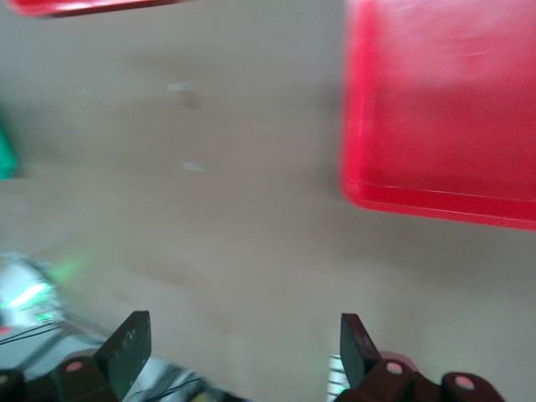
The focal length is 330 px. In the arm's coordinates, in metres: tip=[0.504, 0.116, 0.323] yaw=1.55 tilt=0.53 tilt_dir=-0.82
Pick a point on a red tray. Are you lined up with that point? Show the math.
Red tray: at (435, 201)
Spot straight below the gripper: (352, 147)
Offset right in the image ≈ 0.110 m
Offset up in the image ≈ -0.060 m
Image right, in the arm's axes = (cos(yaw), sin(yaw)) = (cos(1.55), sin(1.55)) = (0.021, 1.000)
Image up, in the arm's axes = (-sin(yaw), cos(yaw)) = (-1.000, 0.021)
Move = offset right × image right + offset up × image up = 0.110 × (0.021, 1.000) + (-0.060) × (-1.000, 0.021) = (0.062, 0.109) m
Target = tip + move = (0.504, 0.116) + (0.062, 0.109) = (0.566, 0.225) m
Distance to move = √(0.062² + 0.109²) = 0.125 m
Lined up (within 0.02 m)? 0.125 ≥ 0.02, so no
